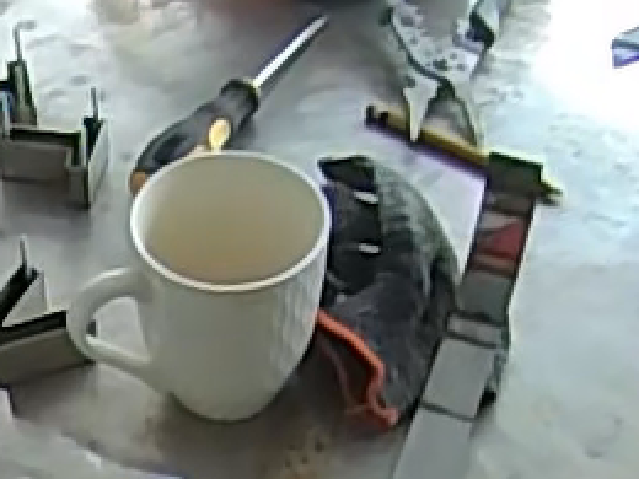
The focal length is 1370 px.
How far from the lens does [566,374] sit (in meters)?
0.663

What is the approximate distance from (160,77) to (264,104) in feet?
0.222

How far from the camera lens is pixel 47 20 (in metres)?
0.831

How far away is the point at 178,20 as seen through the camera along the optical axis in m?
0.859

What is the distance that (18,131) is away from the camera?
0.723m

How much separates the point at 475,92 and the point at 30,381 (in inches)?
12.72

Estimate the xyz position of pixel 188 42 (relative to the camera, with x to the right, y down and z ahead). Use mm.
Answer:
(-82, -123, 846)

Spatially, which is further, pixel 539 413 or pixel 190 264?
pixel 539 413

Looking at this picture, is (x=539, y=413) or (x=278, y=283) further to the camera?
(x=539, y=413)

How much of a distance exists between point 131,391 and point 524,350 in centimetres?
18.9

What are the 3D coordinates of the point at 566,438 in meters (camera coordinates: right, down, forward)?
(0.112, 0.090, 0.636)

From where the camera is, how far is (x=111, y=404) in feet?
2.098

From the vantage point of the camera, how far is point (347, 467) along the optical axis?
2.020ft

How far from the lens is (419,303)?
0.640 meters

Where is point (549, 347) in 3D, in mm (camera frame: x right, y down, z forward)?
(111, 52, 673)

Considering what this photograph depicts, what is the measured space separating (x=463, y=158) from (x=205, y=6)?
0.709 feet

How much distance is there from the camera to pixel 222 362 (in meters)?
0.598

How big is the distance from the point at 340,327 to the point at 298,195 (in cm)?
7.4

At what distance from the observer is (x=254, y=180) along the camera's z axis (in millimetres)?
591
